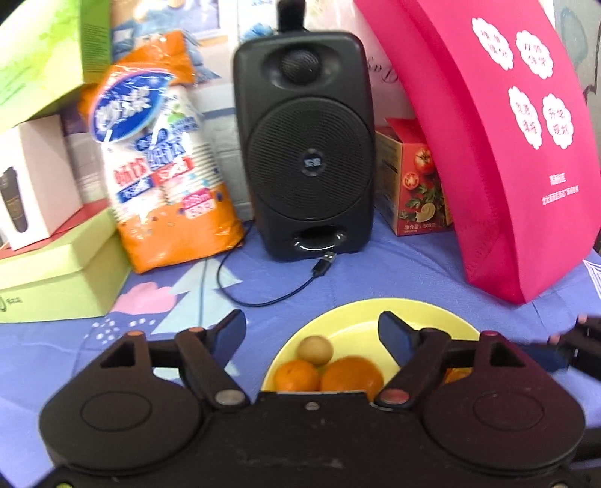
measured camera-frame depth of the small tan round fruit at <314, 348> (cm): 20.0
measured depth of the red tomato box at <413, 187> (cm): 29.0
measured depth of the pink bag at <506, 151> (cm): 19.1
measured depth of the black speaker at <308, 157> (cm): 24.2
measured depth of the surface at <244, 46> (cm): 19.1
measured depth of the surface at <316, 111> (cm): 22.1
